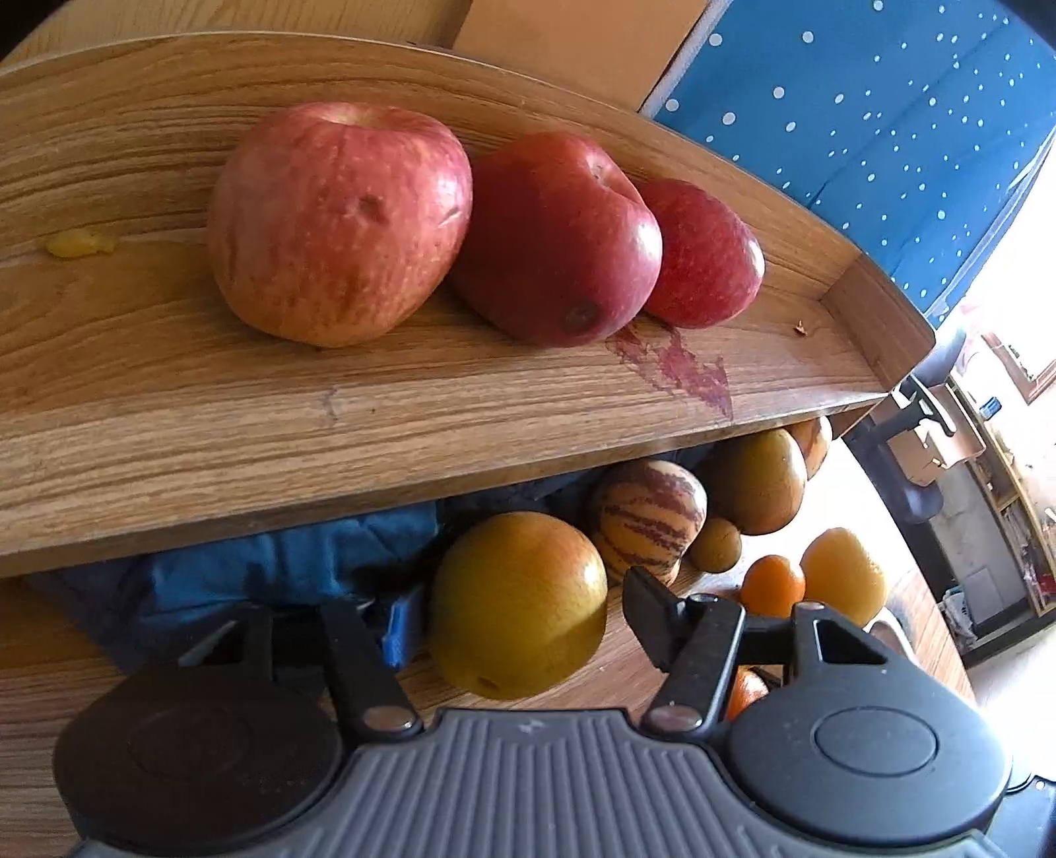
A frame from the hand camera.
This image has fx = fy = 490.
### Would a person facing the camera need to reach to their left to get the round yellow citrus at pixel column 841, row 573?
Yes

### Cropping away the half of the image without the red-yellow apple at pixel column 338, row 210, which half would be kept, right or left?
Left

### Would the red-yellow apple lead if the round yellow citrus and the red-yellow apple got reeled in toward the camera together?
Yes

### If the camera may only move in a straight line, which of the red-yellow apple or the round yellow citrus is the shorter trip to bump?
The red-yellow apple

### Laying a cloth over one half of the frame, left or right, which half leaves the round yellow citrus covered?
Right

